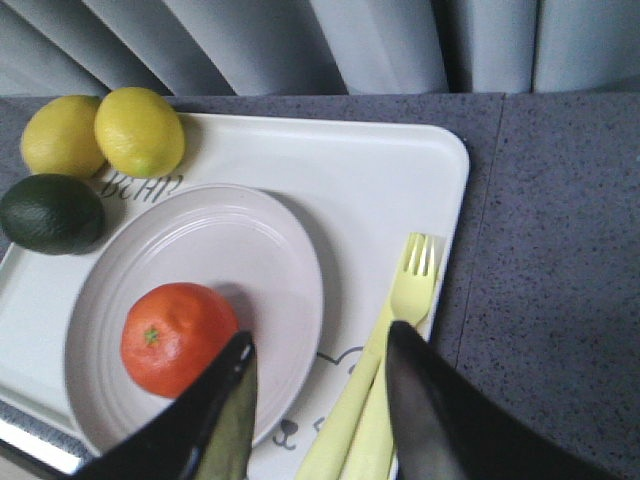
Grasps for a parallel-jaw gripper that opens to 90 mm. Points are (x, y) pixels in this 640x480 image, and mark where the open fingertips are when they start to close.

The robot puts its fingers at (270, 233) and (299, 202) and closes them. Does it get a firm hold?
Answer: Yes

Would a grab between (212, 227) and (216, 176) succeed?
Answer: Yes

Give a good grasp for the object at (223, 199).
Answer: [[239, 221], [259, 183]]

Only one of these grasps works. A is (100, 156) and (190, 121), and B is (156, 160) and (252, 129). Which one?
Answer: A

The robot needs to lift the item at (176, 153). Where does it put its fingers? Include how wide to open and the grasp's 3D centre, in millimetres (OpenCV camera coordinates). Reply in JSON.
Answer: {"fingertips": [[105, 178], [181, 96]], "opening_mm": 87, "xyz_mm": [-135, -71, 385]}

